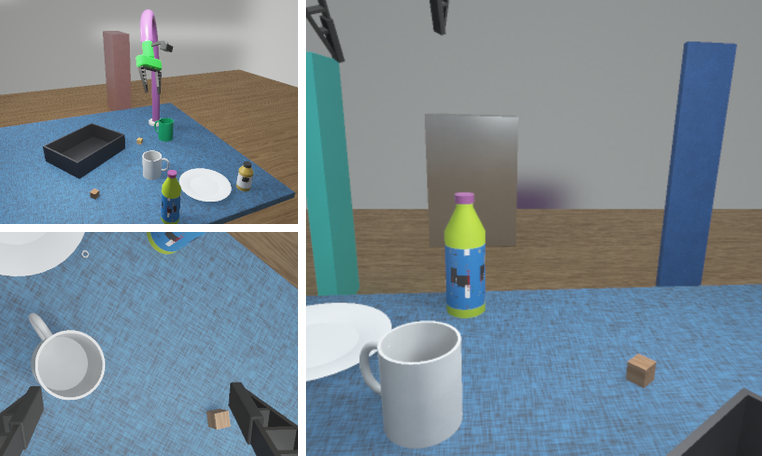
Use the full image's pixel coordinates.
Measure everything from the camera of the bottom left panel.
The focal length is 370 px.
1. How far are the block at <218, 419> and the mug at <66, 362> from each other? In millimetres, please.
They're about 256 mm apart.
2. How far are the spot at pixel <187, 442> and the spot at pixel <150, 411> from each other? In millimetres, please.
They're about 84 mm apart.
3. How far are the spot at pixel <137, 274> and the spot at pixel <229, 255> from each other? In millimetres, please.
They're about 169 mm apart.
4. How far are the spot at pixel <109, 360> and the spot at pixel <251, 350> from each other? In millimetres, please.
They're about 254 mm apart.
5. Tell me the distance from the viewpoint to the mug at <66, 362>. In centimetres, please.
Roughly 52.4 cm.
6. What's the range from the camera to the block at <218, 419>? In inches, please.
Estimated at 23.0 in.
